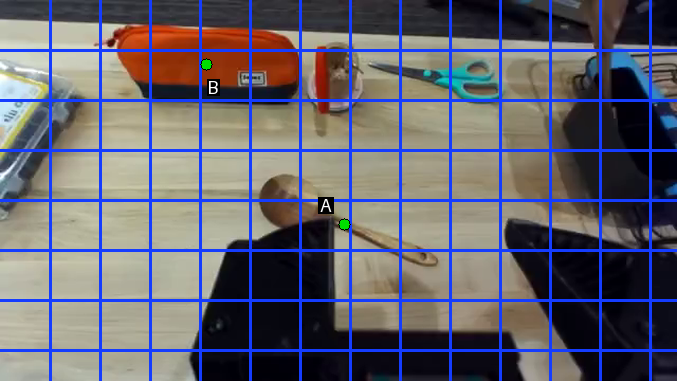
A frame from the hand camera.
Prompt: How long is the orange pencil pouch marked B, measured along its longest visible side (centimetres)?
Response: 23.2 cm

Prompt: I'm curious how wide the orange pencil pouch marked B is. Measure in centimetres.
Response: 10.3 cm

